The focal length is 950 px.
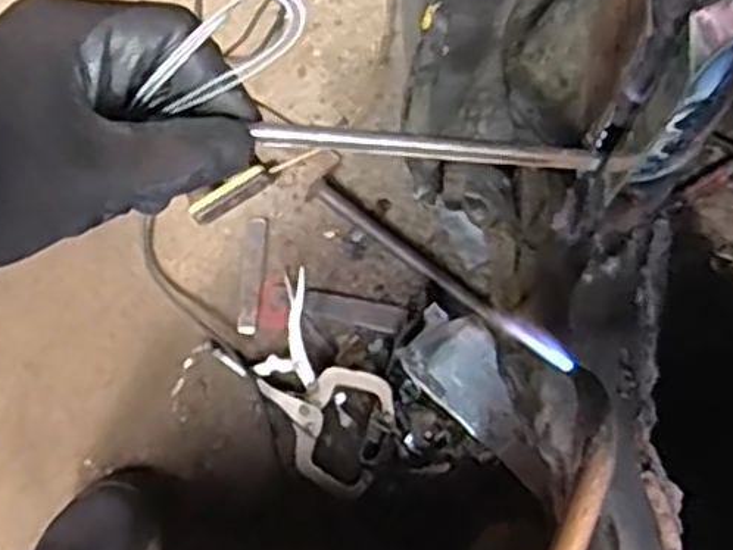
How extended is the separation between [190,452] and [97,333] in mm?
198

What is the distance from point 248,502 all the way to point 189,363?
0.621 feet

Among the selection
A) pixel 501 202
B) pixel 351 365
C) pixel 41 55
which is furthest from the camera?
pixel 351 365

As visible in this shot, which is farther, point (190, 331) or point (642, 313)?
point (190, 331)

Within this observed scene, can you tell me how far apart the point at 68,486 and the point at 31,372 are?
0.503ft

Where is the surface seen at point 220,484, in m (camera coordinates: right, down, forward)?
(-0.185, 0.264, 1.197)

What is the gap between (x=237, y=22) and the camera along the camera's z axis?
1273mm

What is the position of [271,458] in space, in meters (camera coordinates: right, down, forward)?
(-0.120, 0.230, 1.195)

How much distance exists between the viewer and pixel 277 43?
128.4 cm

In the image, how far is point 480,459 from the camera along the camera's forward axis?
1.177 meters

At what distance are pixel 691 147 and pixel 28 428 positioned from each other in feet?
3.388

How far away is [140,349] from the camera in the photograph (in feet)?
4.008

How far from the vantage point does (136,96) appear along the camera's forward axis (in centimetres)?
35.6

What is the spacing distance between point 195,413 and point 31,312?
254mm

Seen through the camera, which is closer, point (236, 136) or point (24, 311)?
point (236, 136)

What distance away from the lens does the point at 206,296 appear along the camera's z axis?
1.229 metres

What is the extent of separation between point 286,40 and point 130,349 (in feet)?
1.527

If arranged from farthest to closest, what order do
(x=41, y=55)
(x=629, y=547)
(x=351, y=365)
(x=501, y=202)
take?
1. (x=351, y=365)
2. (x=501, y=202)
3. (x=629, y=547)
4. (x=41, y=55)

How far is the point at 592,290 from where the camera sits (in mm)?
409

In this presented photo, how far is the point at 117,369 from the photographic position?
1222 millimetres

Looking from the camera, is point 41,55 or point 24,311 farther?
point 24,311

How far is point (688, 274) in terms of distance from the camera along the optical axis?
2.684 ft

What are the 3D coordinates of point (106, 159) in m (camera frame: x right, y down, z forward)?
(-0.089, -0.040, 0.322)
